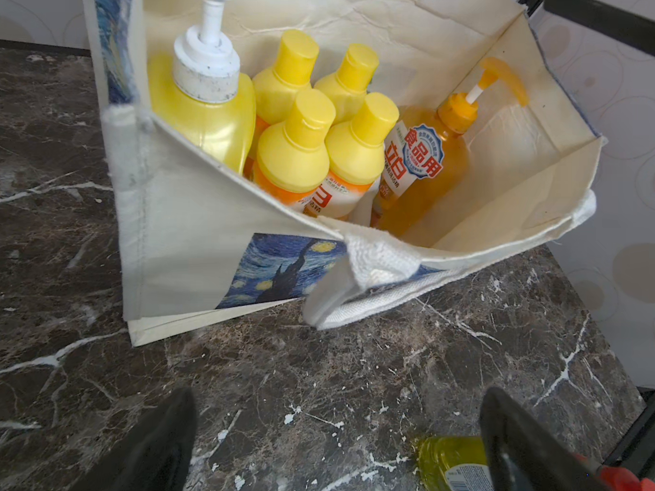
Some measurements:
[request] Need depth of the canvas bag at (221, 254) from the camera. In meters, please. No need to be exact. Answer in a sentence.
[reply] It's roughly 0.15 m from the lens.
[request] Calculate the end-effector-frame translation, excluding approach, that aligns the gripper with the big yellow bottle at (356, 138). In meters, please. No need to be exact. Answer in a sentence.
[reply] Shift it 0.01 m right and 0.03 m up.
[request] Before grasping the canvas bag, what lateral and vertical alignment move is needed (meters)? No need to be exact. Answer in a sentence.
[reply] The move is 0.06 m left and 0.01 m up.
[request] Still short of the big yellow bottle at (356, 138) after the jaws advance 0.1 m straight ahead? Yes or no?
[reply] yes
